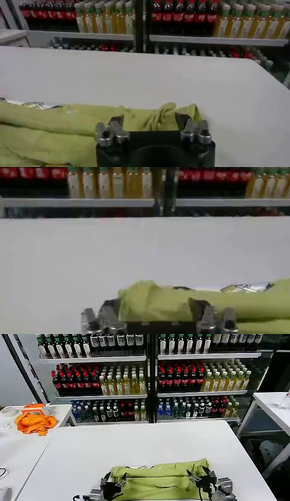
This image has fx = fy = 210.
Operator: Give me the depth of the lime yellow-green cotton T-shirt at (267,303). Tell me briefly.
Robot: The lime yellow-green cotton T-shirt at (267,303) sits about 24.8 cm away.
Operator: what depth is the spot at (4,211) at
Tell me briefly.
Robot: Its depth is about 118.5 cm.
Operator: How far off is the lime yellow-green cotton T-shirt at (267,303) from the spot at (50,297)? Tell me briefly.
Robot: Best guess: 27.4 cm.
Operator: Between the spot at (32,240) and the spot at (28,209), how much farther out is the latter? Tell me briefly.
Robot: The spot at (28,209) is 76.4 cm farther back.
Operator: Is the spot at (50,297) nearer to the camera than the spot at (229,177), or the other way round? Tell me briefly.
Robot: The spot at (50,297) is nearer.
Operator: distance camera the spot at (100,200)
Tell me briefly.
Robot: Maybe 101.6 cm.
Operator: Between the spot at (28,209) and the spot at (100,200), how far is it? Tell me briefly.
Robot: It's about 48.2 cm.
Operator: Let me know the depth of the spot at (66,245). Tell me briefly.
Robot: Maybe 40.4 cm.
